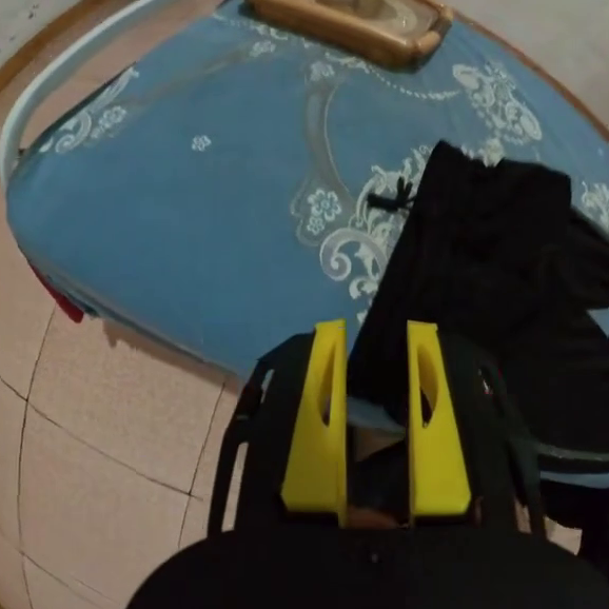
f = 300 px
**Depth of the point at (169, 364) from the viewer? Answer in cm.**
It's roughly 71.3 cm from the lens.

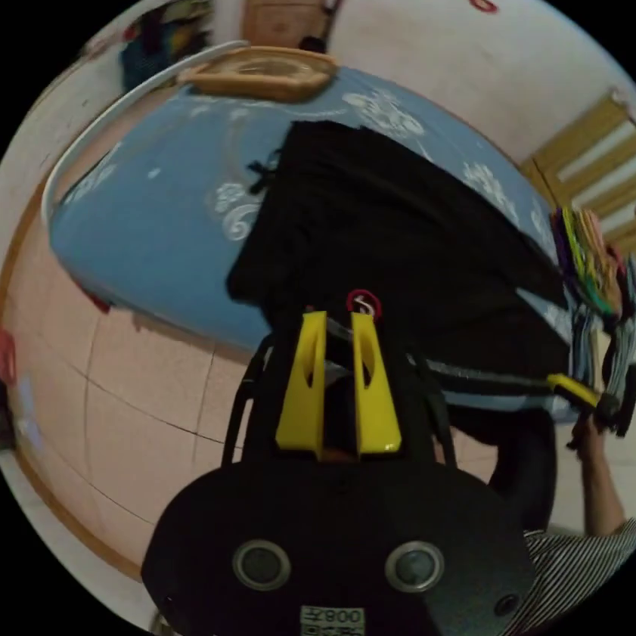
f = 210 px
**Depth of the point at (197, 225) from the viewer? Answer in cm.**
It's roughly 23.9 cm from the lens.

